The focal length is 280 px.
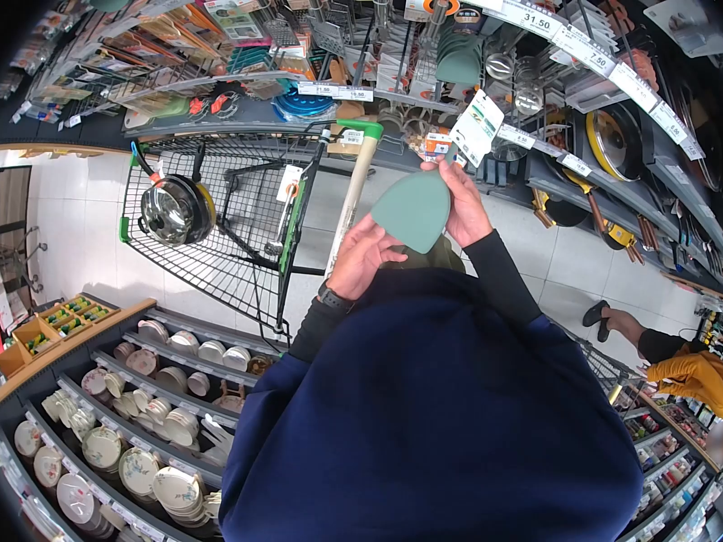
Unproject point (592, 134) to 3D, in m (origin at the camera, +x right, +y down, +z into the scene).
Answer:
(0.648, -0.404, 0.516)

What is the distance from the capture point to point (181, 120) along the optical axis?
0.973 metres

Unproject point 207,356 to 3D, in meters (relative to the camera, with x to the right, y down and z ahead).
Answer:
(-0.992, 0.529, 1.529)

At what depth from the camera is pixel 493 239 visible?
1.203 ft

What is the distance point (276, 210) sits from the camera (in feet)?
3.466

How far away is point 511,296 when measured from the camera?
35.5 cm

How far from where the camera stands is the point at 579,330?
5.365ft

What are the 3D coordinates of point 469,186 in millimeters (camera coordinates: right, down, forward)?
(154, -124, 368)

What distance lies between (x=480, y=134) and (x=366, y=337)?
390 mm

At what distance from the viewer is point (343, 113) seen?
97.6 cm

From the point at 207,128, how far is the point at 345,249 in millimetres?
1113

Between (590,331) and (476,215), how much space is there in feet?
7.397

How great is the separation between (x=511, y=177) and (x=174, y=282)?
2.244m

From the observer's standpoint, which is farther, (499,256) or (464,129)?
(464,129)

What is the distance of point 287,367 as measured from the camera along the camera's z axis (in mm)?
420

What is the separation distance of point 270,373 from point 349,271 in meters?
0.221

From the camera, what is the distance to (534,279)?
157.5 cm

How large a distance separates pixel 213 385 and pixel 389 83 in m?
1.541

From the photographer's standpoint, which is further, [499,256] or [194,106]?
[194,106]

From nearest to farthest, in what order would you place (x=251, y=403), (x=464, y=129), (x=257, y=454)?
(x=257, y=454) < (x=251, y=403) < (x=464, y=129)

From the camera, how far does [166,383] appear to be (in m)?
1.192

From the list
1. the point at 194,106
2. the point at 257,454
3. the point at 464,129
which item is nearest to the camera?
the point at 257,454
